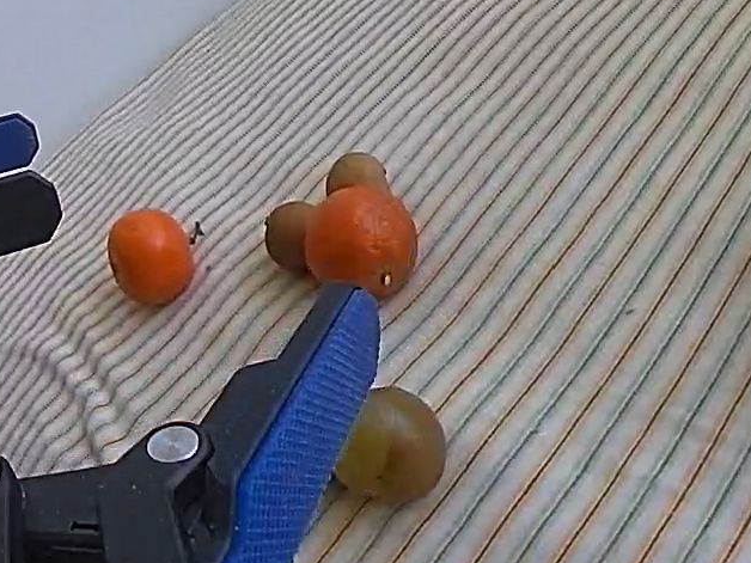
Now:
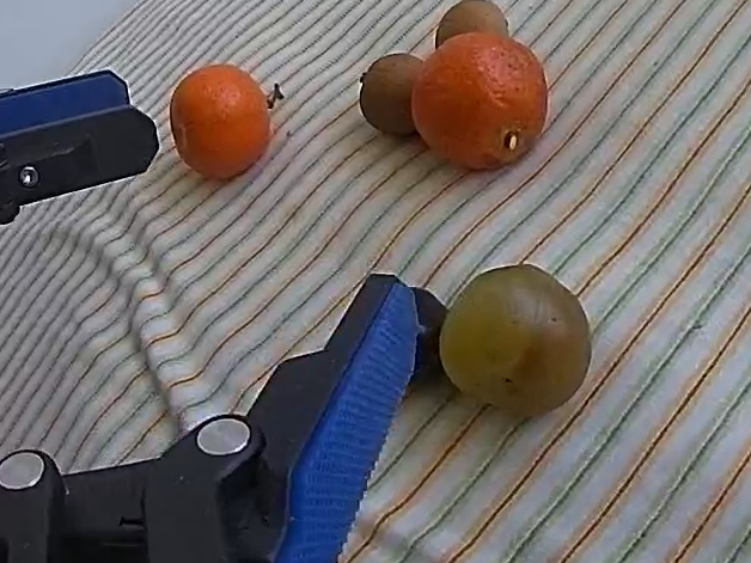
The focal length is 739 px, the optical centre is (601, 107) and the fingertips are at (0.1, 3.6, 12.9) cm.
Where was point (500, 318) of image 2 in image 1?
[369, 427]
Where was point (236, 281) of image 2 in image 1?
[171, 393]
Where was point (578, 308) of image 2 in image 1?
[434, 420]
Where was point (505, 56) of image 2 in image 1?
[377, 210]
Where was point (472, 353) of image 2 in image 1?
[349, 456]
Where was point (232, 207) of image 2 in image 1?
[164, 330]
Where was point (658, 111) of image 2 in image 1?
[510, 248]
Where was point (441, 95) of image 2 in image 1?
[327, 242]
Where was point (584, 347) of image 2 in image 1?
[440, 449]
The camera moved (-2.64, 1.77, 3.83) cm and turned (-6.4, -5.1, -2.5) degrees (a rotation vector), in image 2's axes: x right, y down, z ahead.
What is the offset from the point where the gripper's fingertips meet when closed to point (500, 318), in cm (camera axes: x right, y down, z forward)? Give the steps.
In image 1: (369, 427)
Lens distortion: too large to triangulate
Estimated depth ≈ 14.2 cm
Right of the camera ≈ -2.0 cm
Down from the camera ≈ 4.2 cm
From the fingertips = (right, down, depth) − fingertips = (-2.0, 4.2, 14.2) − (0.1, 3.6, 12.9) = (-2.1, 0.6, 1.3) cm
Between the fingers? maybe
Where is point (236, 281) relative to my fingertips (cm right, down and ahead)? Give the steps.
In image 1: (171, 393)
Lens distortion: too large to triangulate
Estimated depth ≈ 19.4 cm
Right of the camera ≈ -10.8 cm
Down from the camera ≈ 5.1 cm
From the fingertips = (right, down, depth) − fingertips = (-10.8, 5.1, 19.4) − (0.1, 3.6, 12.9) = (-10.9, 1.5, 6.5) cm
Between the fingers? no
